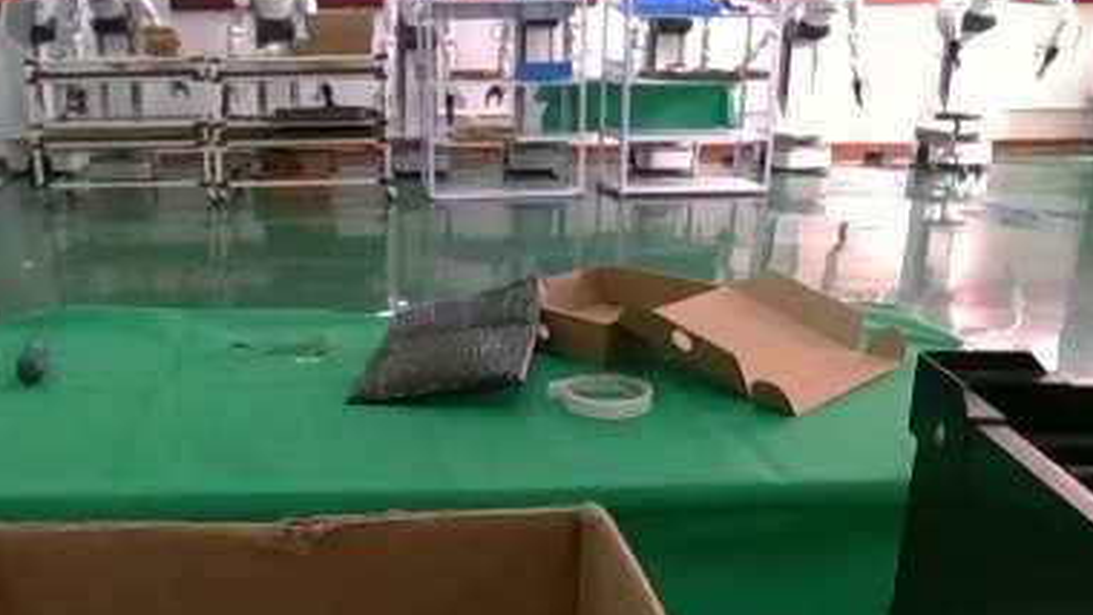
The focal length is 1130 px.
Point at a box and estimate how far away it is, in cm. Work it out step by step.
Pixel: (769, 337)
Edges: (544, 282), (889, 371)
Size in the image = √((889 - 544)² + (371 - 282)²) = 356 px
Real size ≈ 40.7 cm
Depth = focal length × real size / size in the image = 1130 × 40.7 / 356 = 129.2 cm
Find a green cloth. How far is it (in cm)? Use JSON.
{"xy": [755, 515], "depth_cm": 91.3}
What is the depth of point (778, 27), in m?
7.18
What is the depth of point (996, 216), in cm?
608.9
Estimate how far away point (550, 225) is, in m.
6.19
